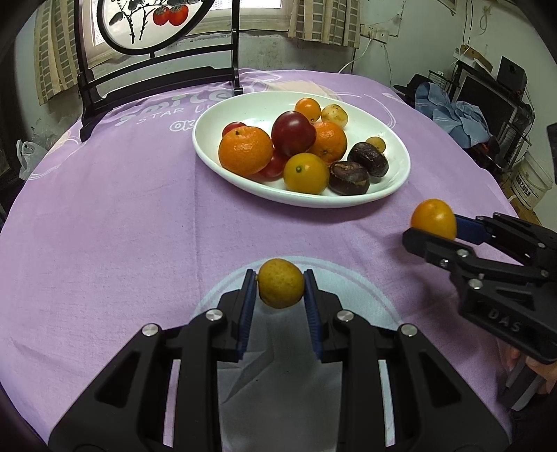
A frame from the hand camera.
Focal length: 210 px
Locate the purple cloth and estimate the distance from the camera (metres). (122, 226), 0.16 meters
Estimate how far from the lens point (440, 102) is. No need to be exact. About 0.78 meters from the camera.
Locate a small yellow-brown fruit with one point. (280, 287)
